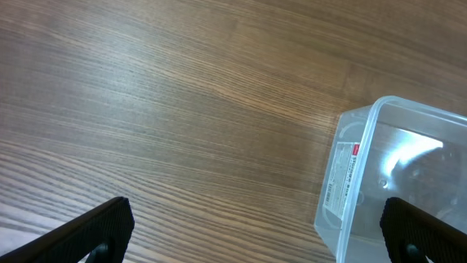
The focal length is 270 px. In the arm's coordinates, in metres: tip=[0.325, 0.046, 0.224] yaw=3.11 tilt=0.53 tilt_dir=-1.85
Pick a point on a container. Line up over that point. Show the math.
Container: pixel (415, 153)
Where the gripper would land: (230, 154)
Error right in the image ~ 0.259 m
Error up in the image ~ 0.001 m
Image right, in the arm's axes = (cos(yaw), sin(yaw)) = (cos(3.11), sin(3.11)) = (-1.000, 0.032)
Image up, in the arm's axes = (-sin(yaw), cos(yaw)) = (-0.032, -1.000)
Move = error right * image right + error up * image up = 0.259 * (-1.000, 0.032) + 0.001 * (-0.032, -1.000) = (-0.259, 0.007) m
New position = tip + move = (0.325, 0.046) + (-0.259, 0.007) = (0.066, 0.053) m
Distance to move = sqrt((-0.259)**2 + 0.007**2) = 0.259 m
Lined up to begin with (within 0.02 m)? 0.259 >= 0.02, so no
